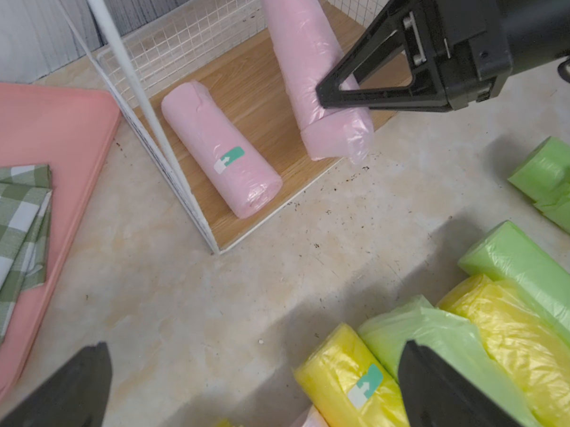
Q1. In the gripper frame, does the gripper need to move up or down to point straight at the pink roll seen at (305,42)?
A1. Up.

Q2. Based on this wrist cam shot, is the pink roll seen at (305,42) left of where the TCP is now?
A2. No

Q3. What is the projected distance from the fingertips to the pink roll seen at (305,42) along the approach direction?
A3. Roughly 18.4 cm.

